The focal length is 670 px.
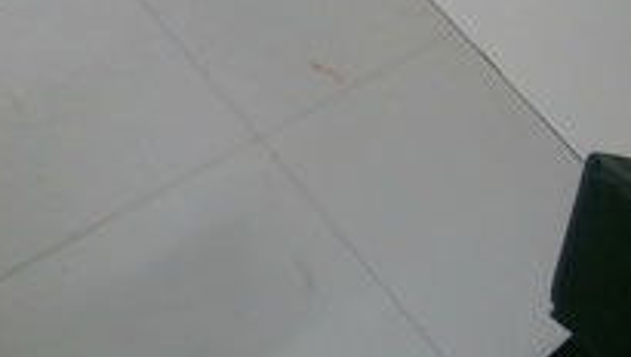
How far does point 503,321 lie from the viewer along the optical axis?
214mm

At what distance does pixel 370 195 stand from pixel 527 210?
0.056m

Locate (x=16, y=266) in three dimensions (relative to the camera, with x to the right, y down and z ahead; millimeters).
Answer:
(-82, 24, 171)

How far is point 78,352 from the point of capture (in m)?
0.165

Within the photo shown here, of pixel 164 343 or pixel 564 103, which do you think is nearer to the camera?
pixel 164 343

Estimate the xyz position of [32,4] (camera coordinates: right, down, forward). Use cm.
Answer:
(-9.7, -6.0, 22.2)

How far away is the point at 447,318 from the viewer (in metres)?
0.208

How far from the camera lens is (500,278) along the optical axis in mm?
222

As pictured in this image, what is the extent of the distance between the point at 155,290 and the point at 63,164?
49mm

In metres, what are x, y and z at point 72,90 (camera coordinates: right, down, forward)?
(-0.078, -0.029, 0.208)

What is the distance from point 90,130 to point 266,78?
65mm

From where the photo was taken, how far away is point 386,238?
0.216m

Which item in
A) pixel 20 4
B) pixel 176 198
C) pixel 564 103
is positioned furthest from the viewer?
pixel 564 103

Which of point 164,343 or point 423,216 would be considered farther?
point 423,216

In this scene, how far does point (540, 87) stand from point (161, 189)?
15.5 cm

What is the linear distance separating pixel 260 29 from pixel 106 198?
92 millimetres

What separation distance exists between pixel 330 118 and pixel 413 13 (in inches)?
2.67

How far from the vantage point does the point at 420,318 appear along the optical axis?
8.08 inches

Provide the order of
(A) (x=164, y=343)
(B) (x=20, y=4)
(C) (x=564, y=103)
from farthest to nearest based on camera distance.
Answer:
(C) (x=564, y=103)
(B) (x=20, y=4)
(A) (x=164, y=343)

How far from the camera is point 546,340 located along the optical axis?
216mm

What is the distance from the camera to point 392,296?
20.6 centimetres

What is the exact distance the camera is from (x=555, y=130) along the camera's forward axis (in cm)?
26.6
